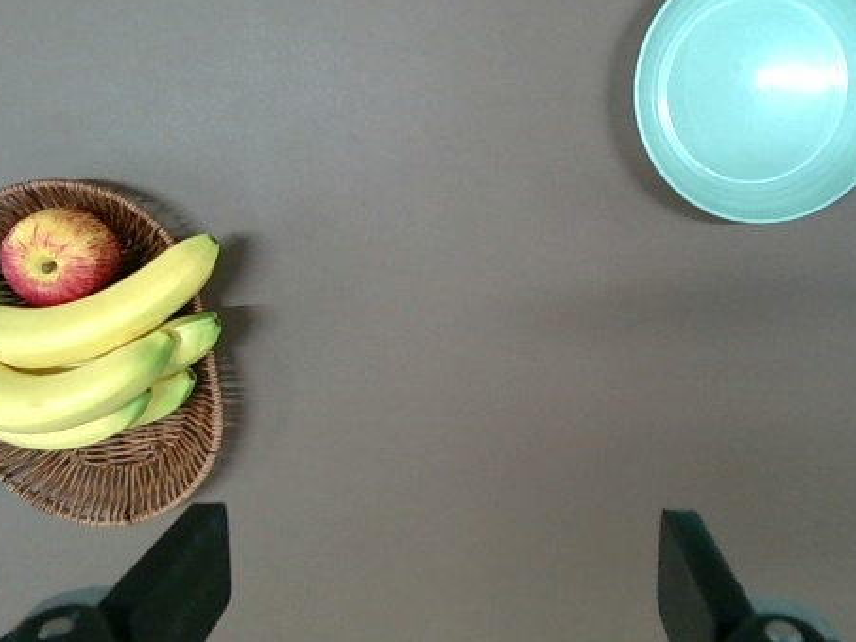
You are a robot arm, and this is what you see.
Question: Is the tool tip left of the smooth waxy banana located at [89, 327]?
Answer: no

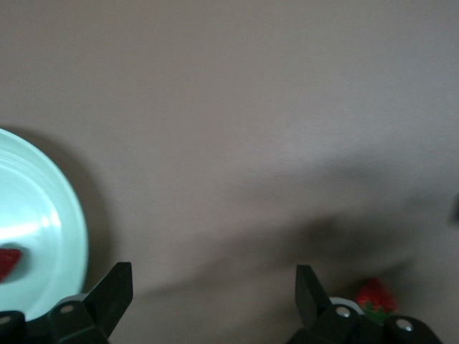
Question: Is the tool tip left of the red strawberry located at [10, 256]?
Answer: no

